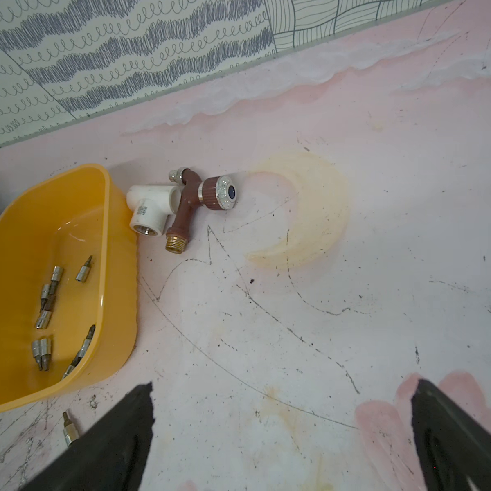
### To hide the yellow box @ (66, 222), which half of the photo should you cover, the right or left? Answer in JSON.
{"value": "left"}

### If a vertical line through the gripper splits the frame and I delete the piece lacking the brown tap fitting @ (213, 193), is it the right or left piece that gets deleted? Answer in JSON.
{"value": "right"}

